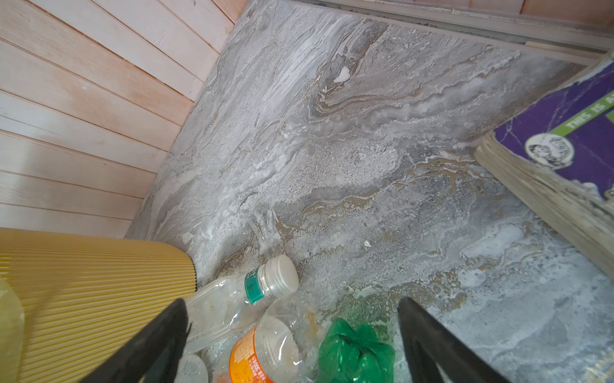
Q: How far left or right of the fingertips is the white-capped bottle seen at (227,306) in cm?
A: Left 7.7 centimetres
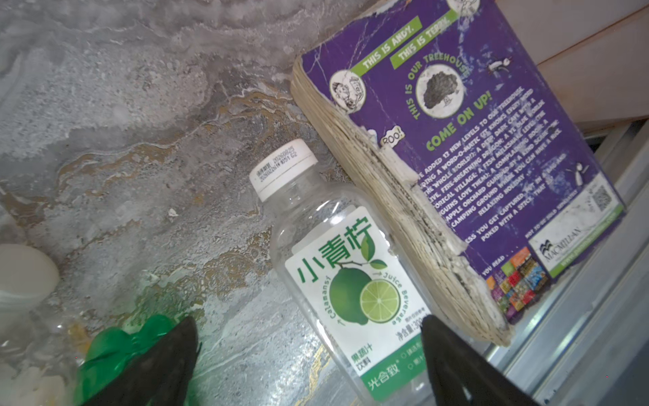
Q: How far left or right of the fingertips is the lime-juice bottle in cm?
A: Right 2.0 centimetres
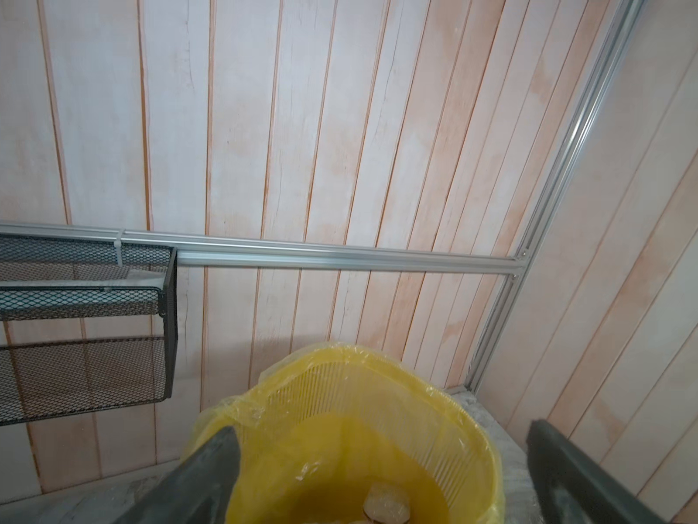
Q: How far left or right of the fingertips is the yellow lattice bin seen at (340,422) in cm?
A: Left 6.1 centimetres
